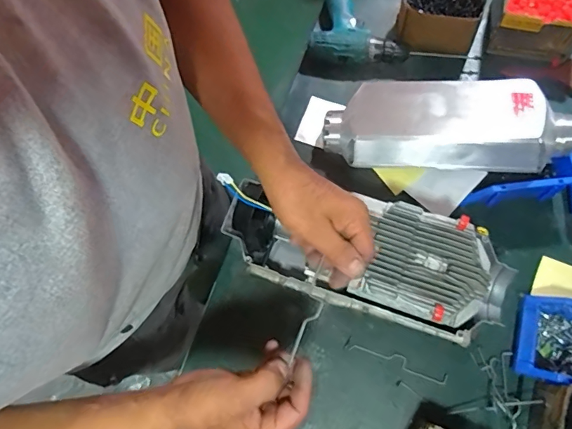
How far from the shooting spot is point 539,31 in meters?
0.743

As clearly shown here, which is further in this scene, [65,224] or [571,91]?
[571,91]

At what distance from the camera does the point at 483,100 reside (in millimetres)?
671

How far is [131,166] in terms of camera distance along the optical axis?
0.993 ft

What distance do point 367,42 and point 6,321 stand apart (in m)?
0.728

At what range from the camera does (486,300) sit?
1.898 feet

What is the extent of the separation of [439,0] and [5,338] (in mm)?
839

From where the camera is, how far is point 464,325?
21.58 inches

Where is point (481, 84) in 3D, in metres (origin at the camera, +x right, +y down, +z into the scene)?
(0.313, -0.207, 0.687)

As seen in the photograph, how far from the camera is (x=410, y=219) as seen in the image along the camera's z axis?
0.545 metres

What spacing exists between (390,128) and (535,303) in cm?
33.6

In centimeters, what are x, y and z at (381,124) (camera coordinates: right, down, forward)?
(15.2, -14.0, 68.7)

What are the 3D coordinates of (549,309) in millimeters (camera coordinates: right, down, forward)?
(404, 145, 649)

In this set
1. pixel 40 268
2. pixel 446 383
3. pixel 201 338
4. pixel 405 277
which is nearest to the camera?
pixel 40 268

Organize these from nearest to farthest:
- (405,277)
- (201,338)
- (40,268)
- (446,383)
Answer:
1. (40,268)
2. (405,277)
3. (446,383)
4. (201,338)

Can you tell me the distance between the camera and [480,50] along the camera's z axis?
820 millimetres

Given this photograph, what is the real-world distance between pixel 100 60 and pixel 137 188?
98 millimetres

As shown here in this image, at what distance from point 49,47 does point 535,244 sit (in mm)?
707

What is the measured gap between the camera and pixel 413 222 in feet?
1.783

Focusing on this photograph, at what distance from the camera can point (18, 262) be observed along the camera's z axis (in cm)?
23.4

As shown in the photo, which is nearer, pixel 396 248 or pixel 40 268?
pixel 40 268

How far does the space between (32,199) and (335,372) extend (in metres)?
0.536

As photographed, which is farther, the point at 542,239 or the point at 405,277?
the point at 542,239
